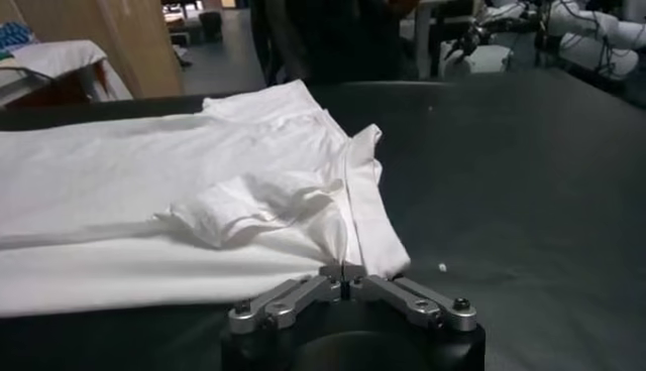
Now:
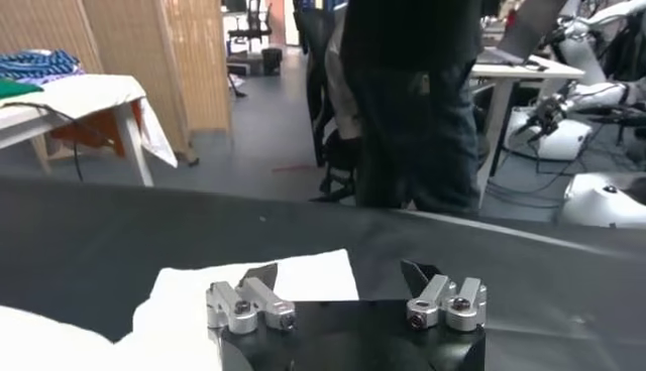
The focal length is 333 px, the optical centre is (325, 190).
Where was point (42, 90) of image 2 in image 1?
[13, 56]
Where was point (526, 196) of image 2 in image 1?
hidden
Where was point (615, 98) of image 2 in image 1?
[517, 14]
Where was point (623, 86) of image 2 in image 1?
[523, 4]
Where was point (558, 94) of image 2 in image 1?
[474, 18]
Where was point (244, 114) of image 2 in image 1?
[194, 82]
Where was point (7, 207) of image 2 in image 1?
[54, 121]
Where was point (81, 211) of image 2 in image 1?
[111, 115]
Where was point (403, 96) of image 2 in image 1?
[335, 24]
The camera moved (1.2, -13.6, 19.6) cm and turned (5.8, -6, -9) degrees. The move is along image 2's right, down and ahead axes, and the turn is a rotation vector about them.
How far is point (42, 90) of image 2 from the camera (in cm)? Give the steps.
Match in image 1: (13, 56)
Lens distortion: small
Corrected for the turn = (13, 56) rotated by (-5.8, 6, 9) degrees = (101, 64)
Shift in x = 101 - 42 = 59 px
Pixels from centre = 101 - 325 = -224 px
Depth = (focal length * move right - pixels from centre * move ahead) / shift = (333 * 1.2 - (-224) * 19.6) / 59 = (399.6 - (-4390.4)) / 59 = 4790 / 59 = 81.2 cm
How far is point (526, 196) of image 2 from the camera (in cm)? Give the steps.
Match in image 1: hidden, so can't triangulate
Depth by eye ≈ 189.4 cm
